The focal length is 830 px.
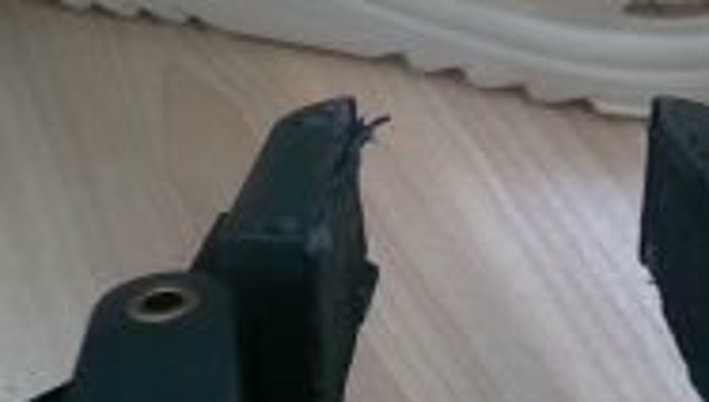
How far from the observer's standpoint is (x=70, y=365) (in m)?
0.195

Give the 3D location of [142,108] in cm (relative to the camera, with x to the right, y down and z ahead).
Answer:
(-5.5, -2.5, 22.1)

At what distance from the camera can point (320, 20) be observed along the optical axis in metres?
0.198

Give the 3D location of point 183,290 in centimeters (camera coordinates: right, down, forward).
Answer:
(-1.4, 0.8, 7.4)

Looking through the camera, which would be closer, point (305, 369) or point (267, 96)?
point (305, 369)

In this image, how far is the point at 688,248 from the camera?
0.087m

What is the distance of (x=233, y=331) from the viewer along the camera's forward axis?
69 millimetres

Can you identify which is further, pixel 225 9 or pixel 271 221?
pixel 225 9

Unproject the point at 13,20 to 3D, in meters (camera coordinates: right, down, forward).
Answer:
(-0.099, -0.053, 0.247)

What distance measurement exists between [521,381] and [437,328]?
0.068ft

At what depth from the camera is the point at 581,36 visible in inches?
6.57

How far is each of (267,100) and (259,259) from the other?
14.2cm

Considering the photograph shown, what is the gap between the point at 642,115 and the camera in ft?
0.598

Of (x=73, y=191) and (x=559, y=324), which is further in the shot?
(x=73, y=191)

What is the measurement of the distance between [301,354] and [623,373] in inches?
4.18

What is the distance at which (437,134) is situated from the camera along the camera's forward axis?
19.6 centimetres

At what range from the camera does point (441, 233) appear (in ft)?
0.607

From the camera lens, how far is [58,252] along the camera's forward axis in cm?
20.9

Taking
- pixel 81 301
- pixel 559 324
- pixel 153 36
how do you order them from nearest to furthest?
pixel 559 324, pixel 81 301, pixel 153 36

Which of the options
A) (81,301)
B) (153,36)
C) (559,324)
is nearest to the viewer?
(559,324)

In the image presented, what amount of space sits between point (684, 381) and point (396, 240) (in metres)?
0.067

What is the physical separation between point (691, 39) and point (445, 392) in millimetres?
88
